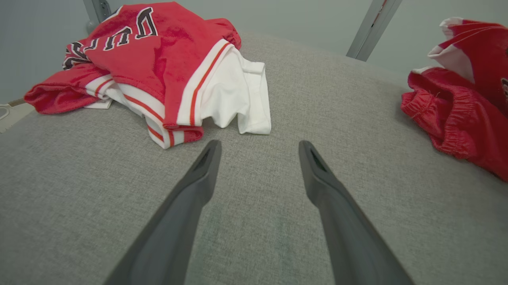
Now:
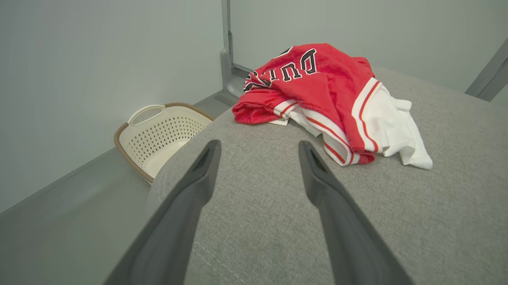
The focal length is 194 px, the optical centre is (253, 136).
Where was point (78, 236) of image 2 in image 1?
out of view
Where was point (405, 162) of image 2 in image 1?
[241, 131]
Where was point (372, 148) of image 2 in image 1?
[187, 121]
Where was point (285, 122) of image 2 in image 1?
[106, 105]
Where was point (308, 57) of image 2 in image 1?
[145, 19]
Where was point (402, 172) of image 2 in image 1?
[237, 143]
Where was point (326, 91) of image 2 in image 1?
[150, 57]
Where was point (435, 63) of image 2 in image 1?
[319, 28]
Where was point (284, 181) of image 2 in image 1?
[80, 184]
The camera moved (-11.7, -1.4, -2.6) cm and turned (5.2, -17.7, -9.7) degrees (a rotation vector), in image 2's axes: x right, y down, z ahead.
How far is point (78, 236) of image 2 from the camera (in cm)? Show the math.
Same point in image 1: out of view, so can't triangulate
Depth by eye ≈ 43.2 cm
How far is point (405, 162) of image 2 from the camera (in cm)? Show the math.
Same point in image 1: (241, 131)
Lens distortion: small
Without the rotation = (241, 131) rotated by (-5.2, 17.7, 9.7) degrees = (301, 152)
Disparity in x = 301 - 405 = -104 px
Pixels from centre = 301 - 253 = 48 px
Depth = (focal length · move right - pixels from centre · move ahead) / disparity = (194 · (-11.7) - 48 · (-2.6)) / (-104) = (-2269.8 - (-124.8)) / (-104) = -2145 / (-104) = 20.6 cm
